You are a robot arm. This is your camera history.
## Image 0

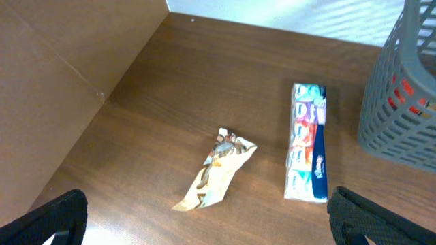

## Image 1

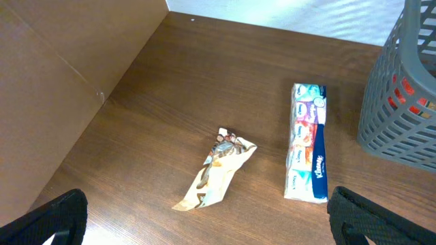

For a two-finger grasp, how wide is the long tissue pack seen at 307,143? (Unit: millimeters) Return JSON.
{"result_mm": 70}
